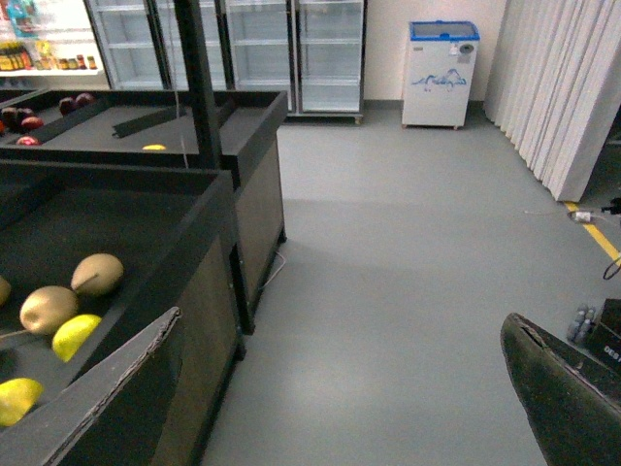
I'd like the distance from the camera to the spot at pixel <94, 403>. Give it in inches. Just the number.
2.6

Tell me how far into the scene the spot at pixel <121, 377> sits, measured from the camera. Give it in inches. Just the number.
2.9

From the camera's viewpoint, is the spot at pixel <525, 332> closer in than the spot at pixel <178, 23>? (yes/no)
Yes

i need the depth for the spot at pixel <548, 434>
Give it in inches. Just the number.
3.2

